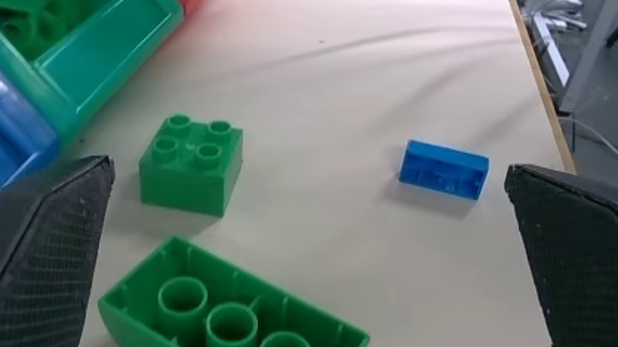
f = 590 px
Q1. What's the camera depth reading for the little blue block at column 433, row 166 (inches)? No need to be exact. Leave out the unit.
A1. 9

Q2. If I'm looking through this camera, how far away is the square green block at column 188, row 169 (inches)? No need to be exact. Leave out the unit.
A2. 8

